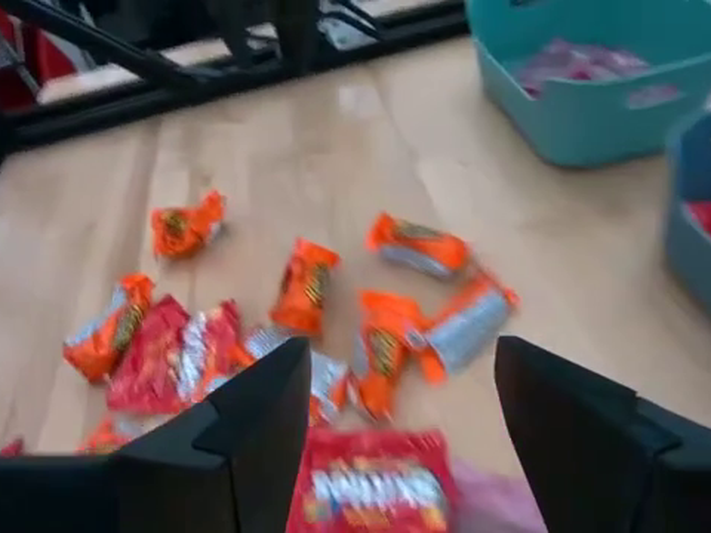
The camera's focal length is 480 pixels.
Q1. Measure how far the red sweet at (369, 489) and the surface at (396, 54) are from each other.
A1. 19.1 in

Q2. Tell me the distance from the camera to the red sweet at (369, 489).
A2. 8.8 in

Q3. Camera-wise, the surface at (236, 86) or the surface at (468, 151), which is closer?
A3. The surface at (468, 151)

Q4. Between the surface at (236, 86) and the surface at (316, 59), how far is it?
A4. 3.8 in

Q5. The surface at (301, 202) — depth?
A5. 15.6 in

